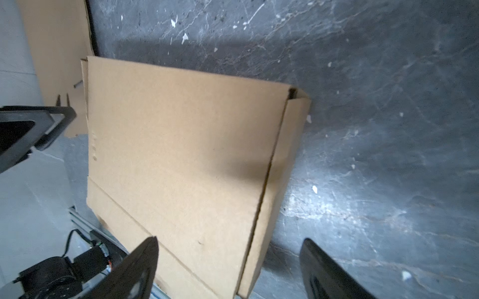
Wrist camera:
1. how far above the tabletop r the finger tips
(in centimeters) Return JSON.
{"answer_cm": 8.4}
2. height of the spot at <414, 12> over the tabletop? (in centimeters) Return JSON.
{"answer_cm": 0.0}
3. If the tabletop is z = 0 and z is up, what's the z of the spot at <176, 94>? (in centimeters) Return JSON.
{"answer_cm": 4.9}
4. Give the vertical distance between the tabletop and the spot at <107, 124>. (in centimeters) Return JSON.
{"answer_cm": 5.3}
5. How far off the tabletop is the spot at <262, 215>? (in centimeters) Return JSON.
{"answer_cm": 5.2}
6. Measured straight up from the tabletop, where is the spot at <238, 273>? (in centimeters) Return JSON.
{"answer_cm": 5.8}
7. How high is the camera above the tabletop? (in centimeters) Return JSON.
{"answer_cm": 15.1}
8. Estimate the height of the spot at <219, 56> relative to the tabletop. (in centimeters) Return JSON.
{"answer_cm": 0.0}
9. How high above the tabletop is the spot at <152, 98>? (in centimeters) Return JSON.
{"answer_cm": 5.0}
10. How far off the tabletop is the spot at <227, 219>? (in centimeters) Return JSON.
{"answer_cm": 5.5}
